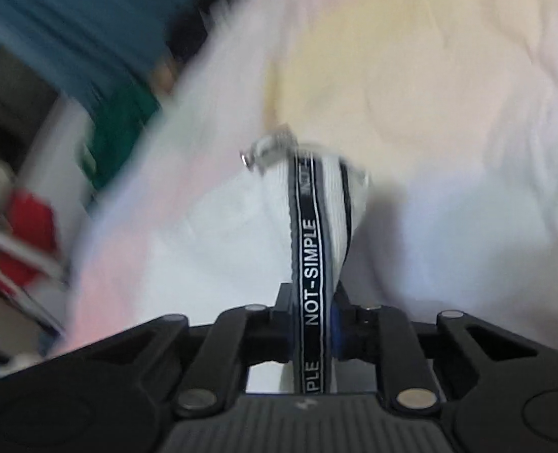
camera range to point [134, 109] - 1.4m
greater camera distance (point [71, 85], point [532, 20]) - point [71, 85]
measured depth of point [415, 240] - 0.2m
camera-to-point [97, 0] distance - 1.4m
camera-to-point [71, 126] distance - 1.6m
